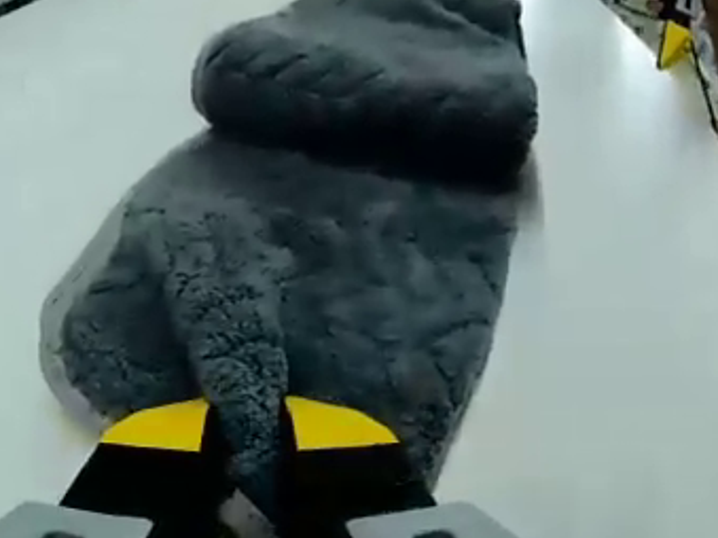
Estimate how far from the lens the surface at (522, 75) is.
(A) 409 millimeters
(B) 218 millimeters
B
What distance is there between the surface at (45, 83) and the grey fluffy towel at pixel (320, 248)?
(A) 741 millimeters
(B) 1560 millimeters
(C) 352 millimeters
C
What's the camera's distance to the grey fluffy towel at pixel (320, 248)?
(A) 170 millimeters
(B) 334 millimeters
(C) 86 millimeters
A
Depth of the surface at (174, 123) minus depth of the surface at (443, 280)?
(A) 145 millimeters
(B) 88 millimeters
B
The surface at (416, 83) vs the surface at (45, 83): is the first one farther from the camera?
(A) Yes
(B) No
B
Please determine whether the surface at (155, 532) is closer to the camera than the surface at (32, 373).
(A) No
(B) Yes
B
